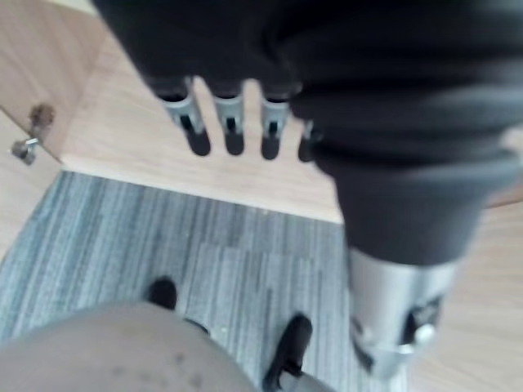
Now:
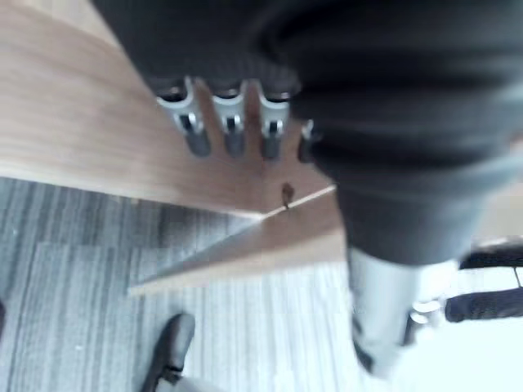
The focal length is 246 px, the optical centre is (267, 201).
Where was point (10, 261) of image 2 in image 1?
[184, 256]
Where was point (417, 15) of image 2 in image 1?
on the gripper
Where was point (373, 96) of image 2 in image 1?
on the gripper
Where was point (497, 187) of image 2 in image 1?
on the gripper
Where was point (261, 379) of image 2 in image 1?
out of view
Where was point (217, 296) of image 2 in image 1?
[332, 305]
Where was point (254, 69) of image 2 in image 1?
on the gripper
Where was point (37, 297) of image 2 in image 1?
[199, 285]
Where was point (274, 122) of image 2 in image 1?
on the gripper
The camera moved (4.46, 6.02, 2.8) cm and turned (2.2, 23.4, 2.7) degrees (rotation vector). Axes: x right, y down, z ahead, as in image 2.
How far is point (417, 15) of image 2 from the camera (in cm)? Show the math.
Same point in image 1: it moves with the camera, so can't triangulate
Estimated depth ≈ 3.6 cm
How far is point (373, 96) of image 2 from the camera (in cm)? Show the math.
Same point in image 1: it moves with the camera, so can't triangulate
Estimated depth ≈ 4.8 cm
